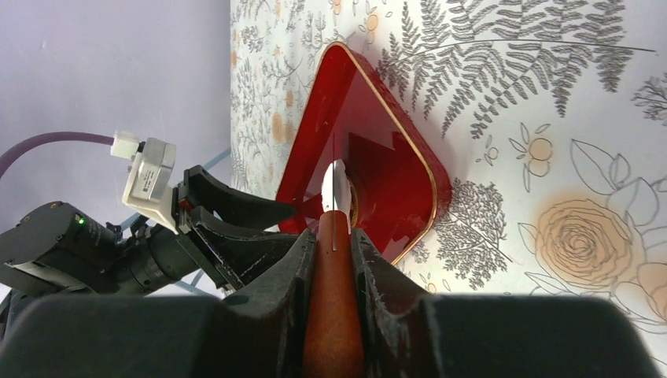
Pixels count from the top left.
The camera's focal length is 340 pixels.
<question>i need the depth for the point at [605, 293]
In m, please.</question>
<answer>0.138</answer>
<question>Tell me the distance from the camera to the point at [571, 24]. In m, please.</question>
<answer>0.137</answer>
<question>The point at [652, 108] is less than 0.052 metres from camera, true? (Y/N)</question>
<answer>N</answer>
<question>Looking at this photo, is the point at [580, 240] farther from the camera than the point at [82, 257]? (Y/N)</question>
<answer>N</answer>
